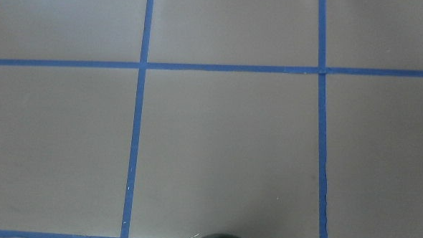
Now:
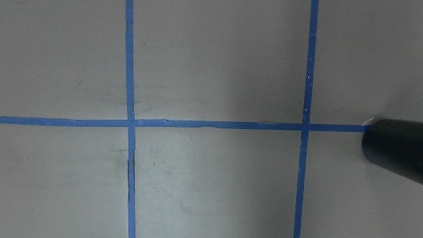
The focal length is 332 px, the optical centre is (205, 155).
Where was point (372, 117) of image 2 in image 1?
[197, 233]
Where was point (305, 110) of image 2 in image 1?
[123, 223]
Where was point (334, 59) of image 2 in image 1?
[155, 171]
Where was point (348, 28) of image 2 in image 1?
[169, 141]
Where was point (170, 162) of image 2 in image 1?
out of view
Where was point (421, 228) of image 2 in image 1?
out of view
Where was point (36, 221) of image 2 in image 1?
out of view
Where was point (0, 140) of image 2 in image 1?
out of view
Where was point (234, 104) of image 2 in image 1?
[49, 213]
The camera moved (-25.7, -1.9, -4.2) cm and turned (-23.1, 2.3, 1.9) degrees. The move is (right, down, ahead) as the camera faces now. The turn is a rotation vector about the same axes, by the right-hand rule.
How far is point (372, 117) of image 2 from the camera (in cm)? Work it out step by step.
Same point in image 1: (197, 233)
Lens distortion: small
Without the rotation = (197, 233) rotated by (23.1, -2.3, -1.9) degrees = (184, 98)
Shift in x = 184 - 372 = -188 px
Pixels from centre = 184 - 205 = -21 px
Depth = (focal length * move right - pixels from centre * move ahead) / shift = (332 * (-25.7) - (-21) * (-4.2)) / (-188) = (-8532.4 - 88.2) / (-188) = -8620.6 / (-188) = 45.9 cm
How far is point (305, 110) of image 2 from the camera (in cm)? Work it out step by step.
Same point in image 1: (123, 223)
Lens distortion: small
Without the rotation = (123, 223) rotated by (23.1, -2.3, -1.9) degrees = (109, 90)
Shift in x = 109 - 305 = -196 px
Pixels from centre = 109 - 205 = -96 px
Depth = (focal length * move right - pixels from centre * move ahead) / shift = (332 * (-25.7) - (-96) * (-4.2)) / (-196) = (-8532.4 - 403.2) / (-196) = -8935.6 / (-196) = 45.6 cm
